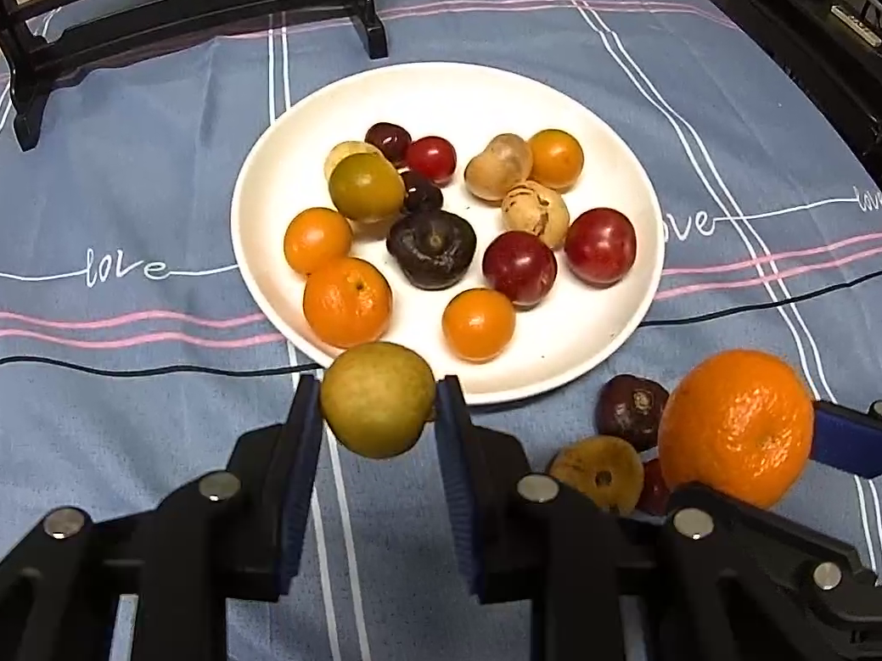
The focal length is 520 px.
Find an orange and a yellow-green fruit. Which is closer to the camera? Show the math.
Orange: pixel (345, 301), depth ≈ 24.4 cm
Yellow-green fruit: pixel (378, 389), depth ≈ 10.7 cm
Compare the depths: 10.7 < 24.4
Closer: yellow-green fruit
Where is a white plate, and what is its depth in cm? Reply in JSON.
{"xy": [581, 324], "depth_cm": 26.4}
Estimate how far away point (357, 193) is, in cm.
27.2
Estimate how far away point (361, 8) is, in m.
0.44
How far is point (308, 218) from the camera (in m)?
0.27
